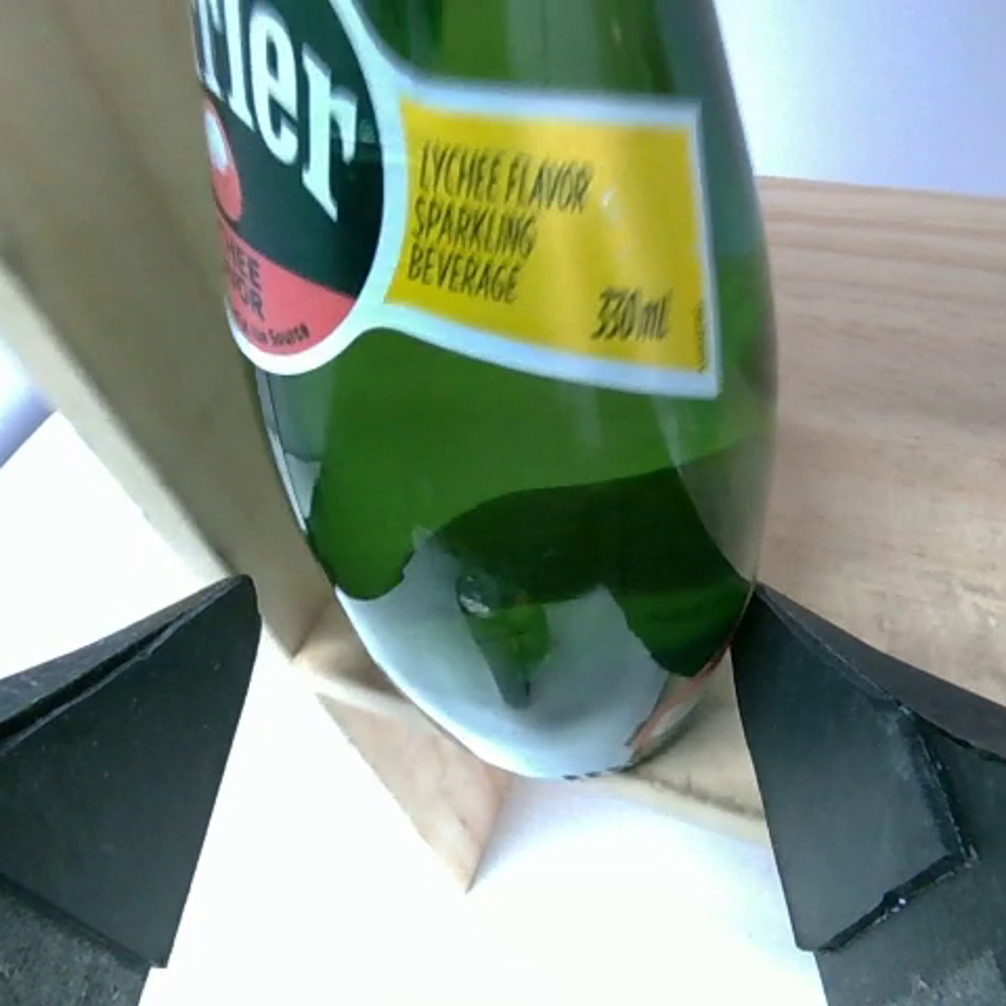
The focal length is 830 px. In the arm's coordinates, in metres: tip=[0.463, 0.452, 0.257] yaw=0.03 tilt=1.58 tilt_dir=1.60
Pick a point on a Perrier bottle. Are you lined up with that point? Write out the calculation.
Perrier bottle: pixel (497, 292)
Spot straight below the gripper: (592, 921)
Error right in the picture ≈ 0.015 m, after correcting for the viewing angle (in raw pixels, the point is left of the landing spot)
Error up in the picture ≈ -0.020 m, after correcting for the viewing angle (in raw pixels, the point is above the landing spot)
Picture right, in the arm's axes = (cos(yaw), sin(yaw)) = (cos(0.03), sin(0.03)) = (1.000, 0.030)
Picture up, in the arm's axes = (-sin(yaw), cos(yaw)) = (-0.030, 1.000)
Move = error right · picture right + error up · picture up = 0.015 · (1.000, 0.030) + (-0.020) · (-0.030, 1.000) = (0.016, -0.020) m
Goal = tip + move = (0.463, 0.452) + (0.016, -0.020) = (0.479, 0.432) m
Distance to move = √(0.016² + (-0.020)²) = 0.026 m
Lined up (within 0.02 m)? 0.026 ≥ 0.02, so no
